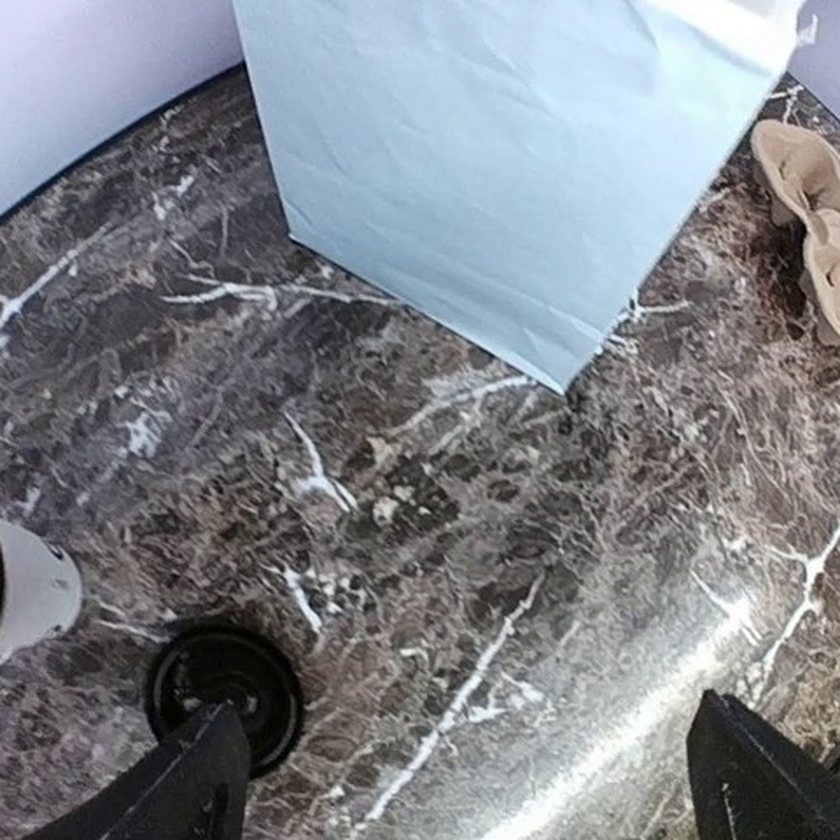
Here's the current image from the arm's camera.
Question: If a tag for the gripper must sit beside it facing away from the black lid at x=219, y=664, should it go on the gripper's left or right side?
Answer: Right

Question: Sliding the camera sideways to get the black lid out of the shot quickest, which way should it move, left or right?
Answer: Right

